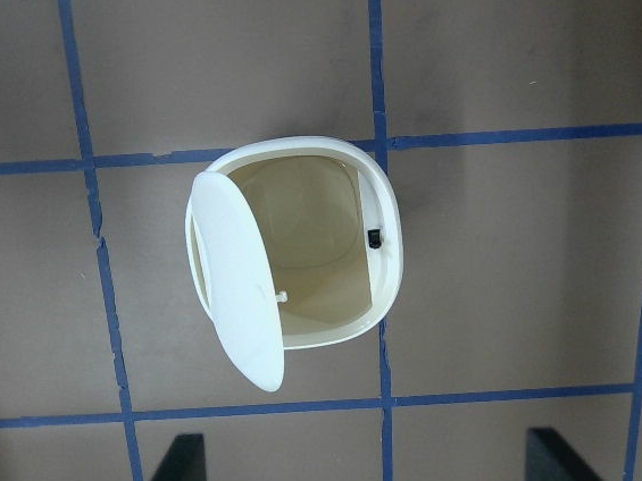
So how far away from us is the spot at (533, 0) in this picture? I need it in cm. I'd estimate 41 centimetres.
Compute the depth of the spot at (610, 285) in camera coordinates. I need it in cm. The depth is 47 centimetres.
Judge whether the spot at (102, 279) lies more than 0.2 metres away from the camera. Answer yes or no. yes
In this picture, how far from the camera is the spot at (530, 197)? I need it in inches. Somewhere near 18 inches.
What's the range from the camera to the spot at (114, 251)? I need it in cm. Somewhere near 46 centimetres.
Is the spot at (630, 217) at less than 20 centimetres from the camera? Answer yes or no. no
